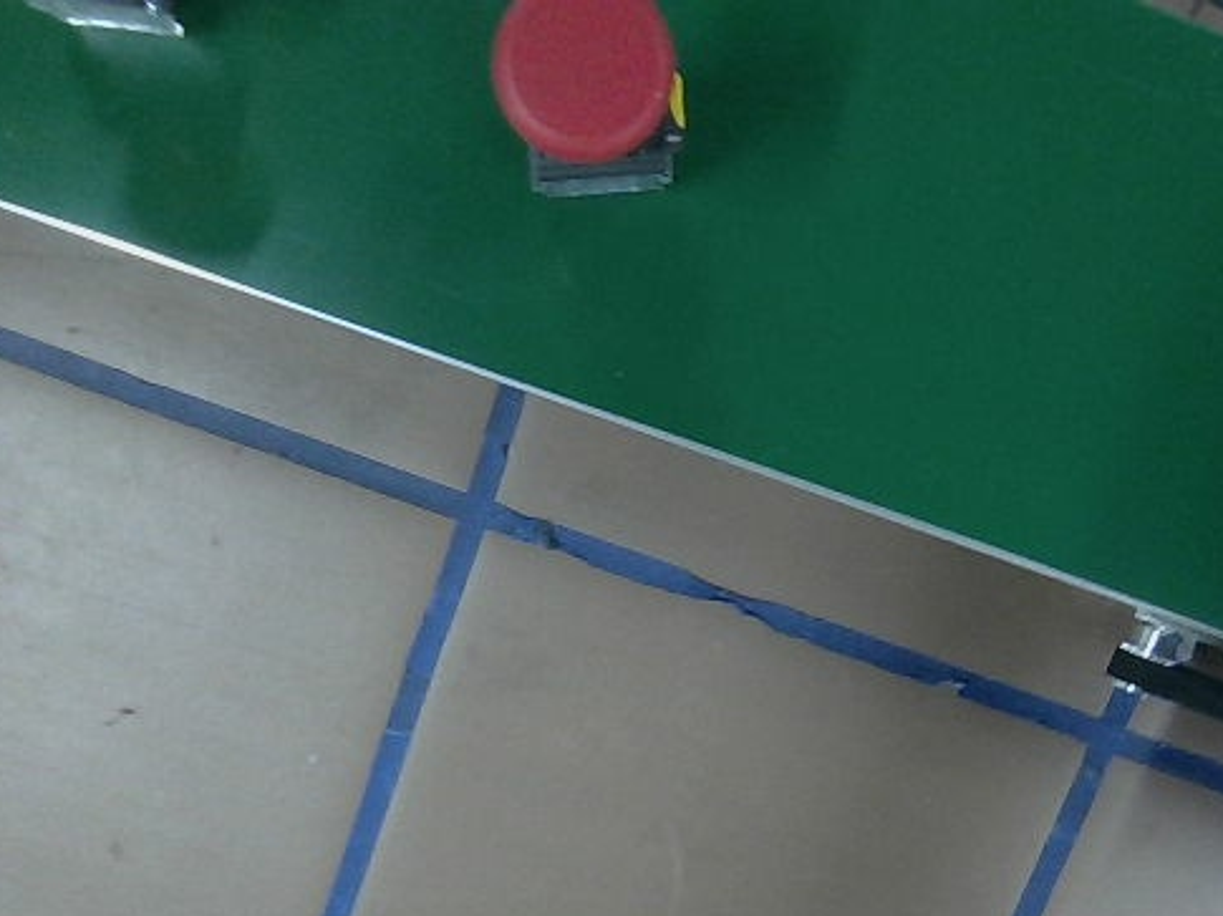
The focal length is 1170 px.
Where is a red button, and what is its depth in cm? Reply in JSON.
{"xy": [581, 64], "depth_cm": 26.3}
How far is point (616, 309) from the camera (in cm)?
32.2
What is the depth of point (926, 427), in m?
0.328
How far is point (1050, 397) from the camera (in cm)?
32.7
